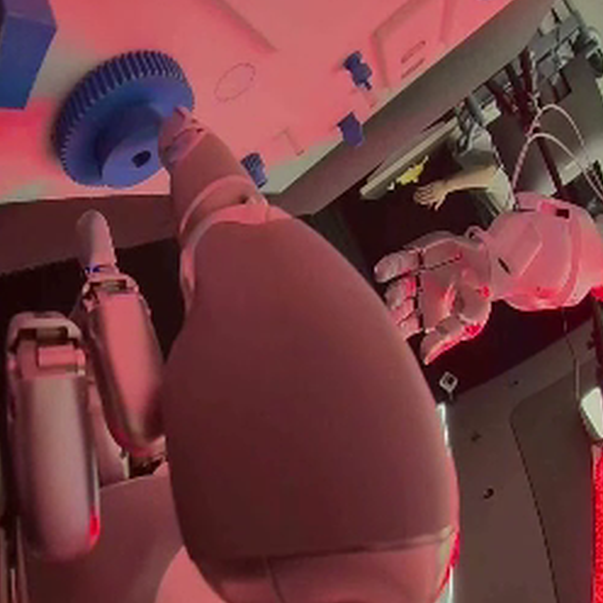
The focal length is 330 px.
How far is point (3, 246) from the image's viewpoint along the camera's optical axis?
0.13 meters

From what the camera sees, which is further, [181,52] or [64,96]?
[181,52]

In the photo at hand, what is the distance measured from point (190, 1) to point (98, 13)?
1.33 inches

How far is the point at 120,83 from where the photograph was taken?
0.290 ft

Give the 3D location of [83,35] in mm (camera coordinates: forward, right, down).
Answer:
(71, -61, -67)

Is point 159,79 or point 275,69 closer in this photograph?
point 159,79

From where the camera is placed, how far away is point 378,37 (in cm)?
19.4

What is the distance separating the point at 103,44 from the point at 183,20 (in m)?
0.03

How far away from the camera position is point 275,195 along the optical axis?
0.41 metres

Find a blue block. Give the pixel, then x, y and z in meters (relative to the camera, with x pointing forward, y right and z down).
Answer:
(10, 27), at (0.035, -0.050, -0.043)

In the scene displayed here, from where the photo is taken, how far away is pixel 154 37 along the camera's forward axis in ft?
0.30

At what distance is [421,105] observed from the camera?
467 mm

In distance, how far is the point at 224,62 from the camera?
13.1cm

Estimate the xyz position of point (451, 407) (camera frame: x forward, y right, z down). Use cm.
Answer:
(277.3, 132.3, 71.1)

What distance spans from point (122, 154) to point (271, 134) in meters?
0.15

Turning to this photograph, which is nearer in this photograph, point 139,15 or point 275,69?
point 139,15

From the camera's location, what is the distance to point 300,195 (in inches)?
20.57

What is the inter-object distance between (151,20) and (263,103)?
10.8 cm

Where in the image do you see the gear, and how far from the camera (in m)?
(120, 120), 0.097 m
